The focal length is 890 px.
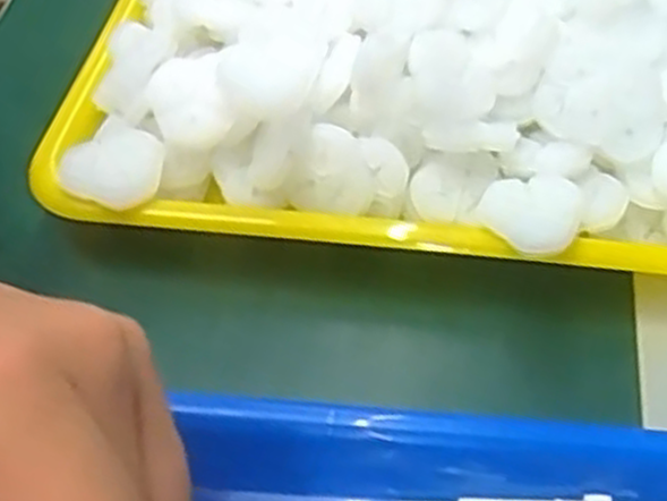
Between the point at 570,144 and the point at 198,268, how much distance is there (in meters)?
0.15

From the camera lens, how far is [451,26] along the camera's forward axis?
0.34 m

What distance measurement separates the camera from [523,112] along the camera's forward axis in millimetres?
333

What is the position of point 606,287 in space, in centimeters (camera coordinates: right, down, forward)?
(10.1, 1.4, 31.9)

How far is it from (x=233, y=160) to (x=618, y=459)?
0.18 m

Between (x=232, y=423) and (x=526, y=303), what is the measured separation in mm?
115

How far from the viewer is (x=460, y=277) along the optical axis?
0.33m

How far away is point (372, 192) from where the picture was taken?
13.09 inches

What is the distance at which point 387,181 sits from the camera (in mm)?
331

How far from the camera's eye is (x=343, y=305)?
1.105 ft

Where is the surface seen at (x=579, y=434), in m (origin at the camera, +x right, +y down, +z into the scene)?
(0.074, 0.055, 0.264)

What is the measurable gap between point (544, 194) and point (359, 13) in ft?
0.34

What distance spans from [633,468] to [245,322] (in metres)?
0.15

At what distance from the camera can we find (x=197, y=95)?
33.7 centimetres

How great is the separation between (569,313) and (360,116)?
10.8 centimetres

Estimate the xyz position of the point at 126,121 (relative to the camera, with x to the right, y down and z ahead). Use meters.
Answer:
(-0.078, -0.050, 0.350)

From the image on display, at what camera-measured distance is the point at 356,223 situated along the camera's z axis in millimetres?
321

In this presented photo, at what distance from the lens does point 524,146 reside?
0.33 m
